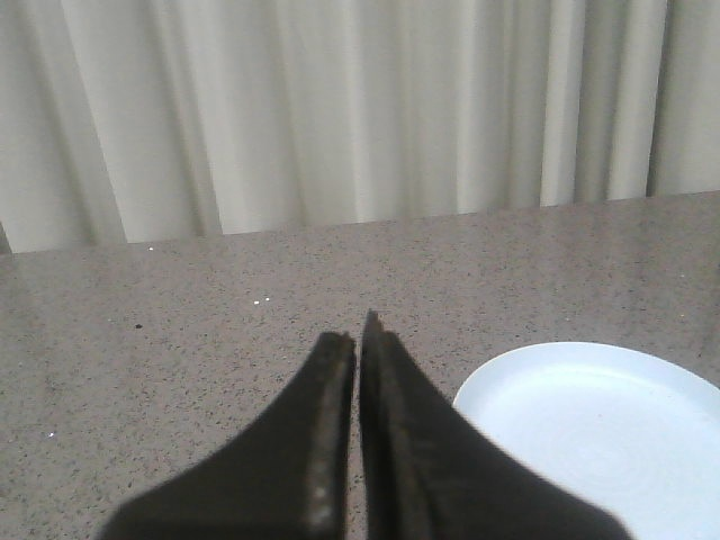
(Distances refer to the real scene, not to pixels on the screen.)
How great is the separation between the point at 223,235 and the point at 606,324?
0.472 metres

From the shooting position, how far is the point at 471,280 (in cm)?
56.2

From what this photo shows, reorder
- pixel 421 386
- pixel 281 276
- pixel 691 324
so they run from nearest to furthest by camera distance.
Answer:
1. pixel 421 386
2. pixel 691 324
3. pixel 281 276

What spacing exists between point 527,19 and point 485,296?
0.335 m

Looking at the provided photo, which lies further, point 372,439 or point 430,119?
point 430,119

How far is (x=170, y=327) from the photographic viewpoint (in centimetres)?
53.3

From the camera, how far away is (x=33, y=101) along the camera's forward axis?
669mm

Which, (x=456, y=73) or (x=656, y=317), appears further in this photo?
(x=456, y=73)

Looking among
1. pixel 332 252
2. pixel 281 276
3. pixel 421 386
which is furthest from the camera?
pixel 332 252

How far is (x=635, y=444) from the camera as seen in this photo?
356mm

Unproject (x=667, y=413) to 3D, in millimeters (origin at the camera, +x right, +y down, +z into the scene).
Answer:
(208, 114, 378)

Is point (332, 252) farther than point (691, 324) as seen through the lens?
Yes

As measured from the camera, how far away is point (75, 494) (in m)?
0.361

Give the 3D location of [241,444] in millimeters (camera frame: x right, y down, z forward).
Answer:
(-16, 26, 73)

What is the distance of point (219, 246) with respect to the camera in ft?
2.275

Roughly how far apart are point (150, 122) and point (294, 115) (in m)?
0.176

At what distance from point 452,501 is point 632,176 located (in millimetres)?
732

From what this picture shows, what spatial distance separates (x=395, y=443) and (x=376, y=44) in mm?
614

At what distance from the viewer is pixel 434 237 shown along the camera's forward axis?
660mm

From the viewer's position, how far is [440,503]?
0.061m

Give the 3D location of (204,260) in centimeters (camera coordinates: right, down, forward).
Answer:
(-18.7, 1.8, 66.1)

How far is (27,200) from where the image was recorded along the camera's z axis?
705 mm

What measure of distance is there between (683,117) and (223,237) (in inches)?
23.56
